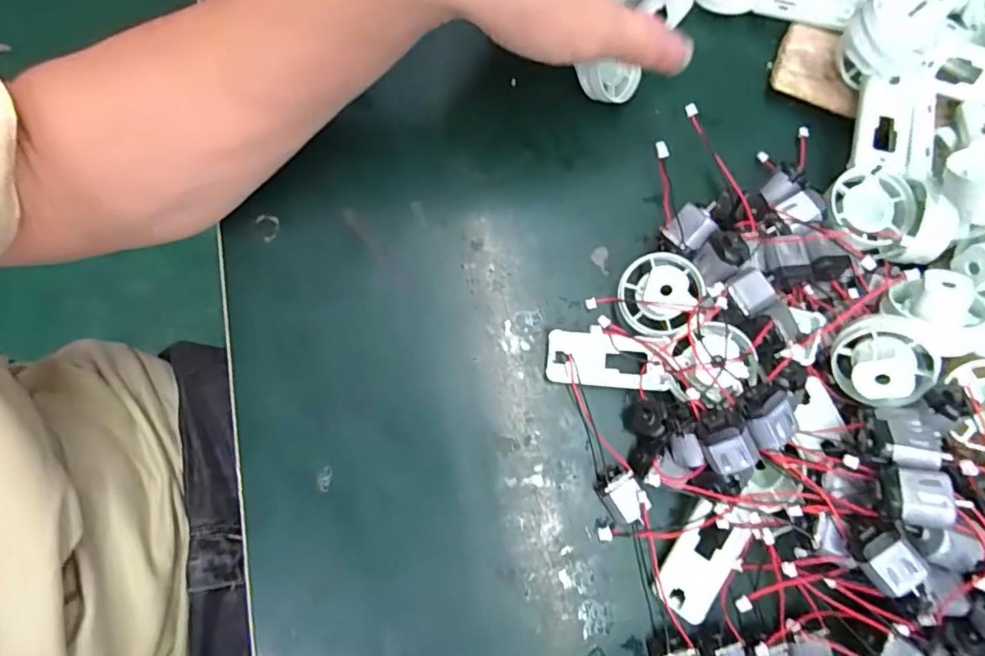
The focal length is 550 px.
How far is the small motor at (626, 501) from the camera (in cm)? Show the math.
Opposite edges: (606, 471), (641, 525)
Actual span ≈ 3.0 cm
Span in the image = √((641 - 606)² + (525 - 471)²) = 64 px
Distance = focal length · actual span / span in the image = 550 · 3.0 / 64 = 25.8 cm
